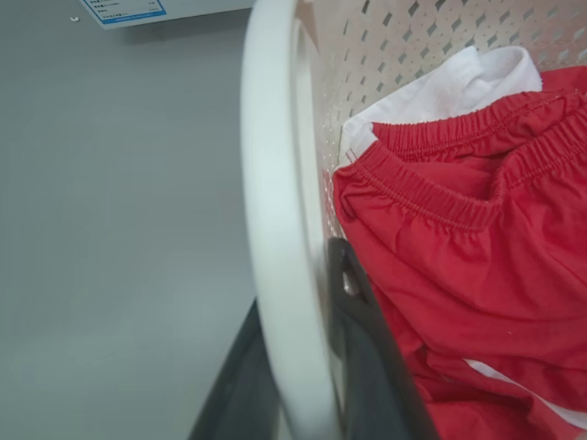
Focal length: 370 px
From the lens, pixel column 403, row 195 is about 15.7cm away.
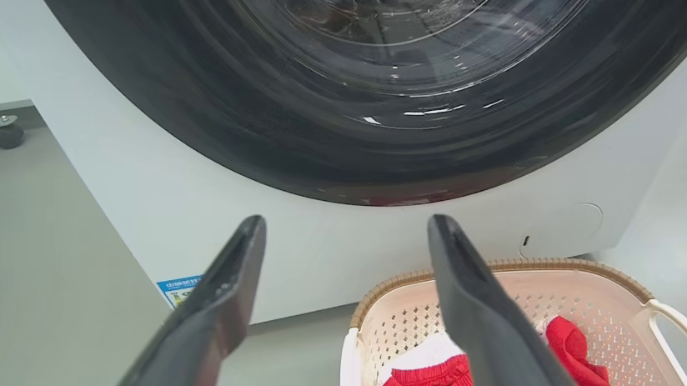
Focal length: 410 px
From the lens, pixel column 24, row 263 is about 67.9cm away.
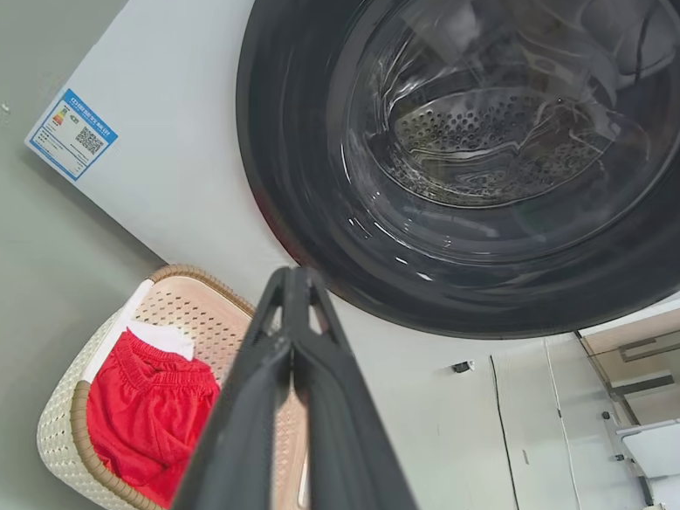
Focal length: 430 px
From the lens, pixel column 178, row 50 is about 39.7cm away.
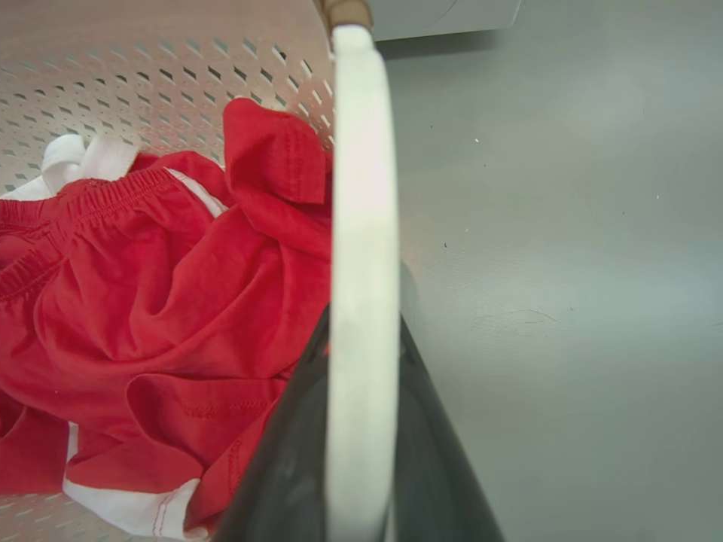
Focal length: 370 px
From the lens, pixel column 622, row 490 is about 17.3cm away.
